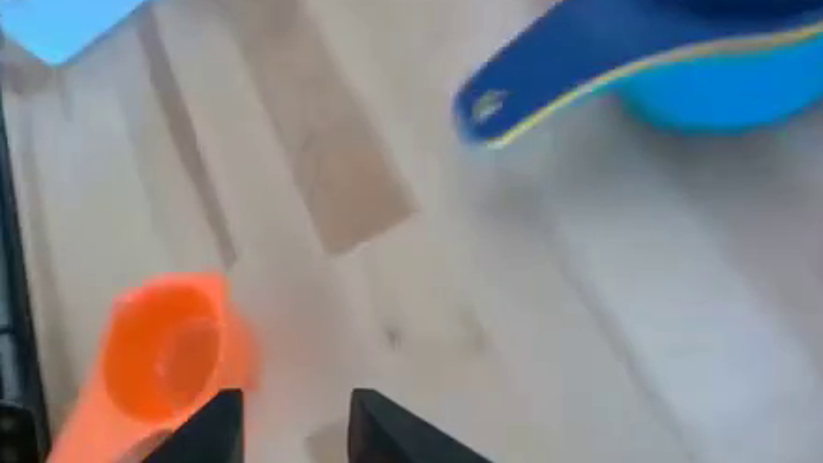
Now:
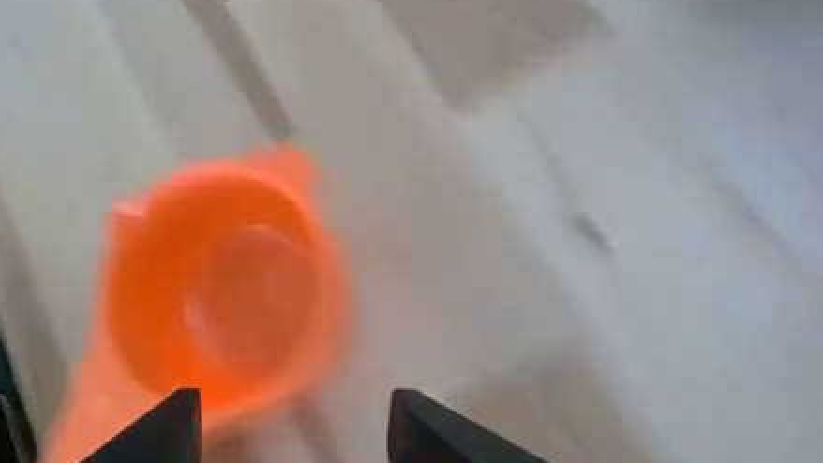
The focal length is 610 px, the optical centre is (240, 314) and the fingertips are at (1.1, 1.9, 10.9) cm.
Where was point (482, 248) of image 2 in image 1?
[334, 341]
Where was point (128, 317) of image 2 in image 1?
[116, 365]
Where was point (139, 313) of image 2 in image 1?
[124, 365]
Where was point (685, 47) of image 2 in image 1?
[462, 228]
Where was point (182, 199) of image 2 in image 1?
[157, 296]
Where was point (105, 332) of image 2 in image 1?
[100, 372]
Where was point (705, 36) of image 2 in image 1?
[473, 223]
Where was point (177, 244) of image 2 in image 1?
[152, 323]
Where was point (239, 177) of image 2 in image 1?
[189, 286]
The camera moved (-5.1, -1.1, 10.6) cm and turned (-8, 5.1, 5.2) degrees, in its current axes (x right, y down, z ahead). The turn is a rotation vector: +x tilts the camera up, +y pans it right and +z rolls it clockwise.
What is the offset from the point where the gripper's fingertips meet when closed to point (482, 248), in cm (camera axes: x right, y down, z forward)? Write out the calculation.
Match in image 1: (334, 341)
Lens distortion: small
Corrected for the turn = (334, 341) rotated by (8, -5.1, -5.2) degrees = (277, 250)
Disparity in x = 277 - 482 = -205 px
Pixels from centre = 277 - 240 = 37 px
Depth = (focal length · move right - pixels from centre · move ahead) / disparity = (610 · (-5.1) - 37 · 10.6) / (-205) = (-3111 - 392.2) / (-205) = -3503.2 / (-205) = 17.1 cm
Right of the camera = (x - centre x) · depth / focal length = (482 - 240) · 17.1 / 610 = 6.8 cm
Down from the camera = (y - centre y) · depth / focal length = (248 - 314) · 17.1 / 610 = -1.9 cm
Offset = (right, down, depth) - fingertips = (6.8, -1.9, 17.1) - (1.1, 1.9, 10.9) = (5.7, -3.8, 6.2) cm
Between the fingers? no
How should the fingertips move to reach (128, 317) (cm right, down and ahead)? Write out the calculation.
Match in image 1: (116, 365)
Lens distortion: small
Corrected for the turn = (116, 365) rotated by (8, -5.1, -5.2) degrees = (60, 294)
Disparity in x = 60 - 128 = -68 px
Pixels from centre = 60 - 240 = -180 px
Depth = (focal length · move right - pixels from centre · move ahead) / disparity = (610 · (-5.1) - (-180) · 10.6) / (-68) = (-3111 - (-1908)) / (-68) = -1203 / (-68) = 17.7 cm
Right of the camera = (x - centre x) · depth / focal length = (128 - 240) · 17.7 / 610 = -3.2 cm
Down from the camera = (y - centre y) · depth / focal length = (317 - 314) · 17.7 / 610 = 0.1 cm
Offset = (right, down, depth) - fingertips = (-3.2, 0.1, 17.7) - (1.1, 1.9, 10.9) = (-4.3, -1.8, 6.8) cm
Between the fingers? no
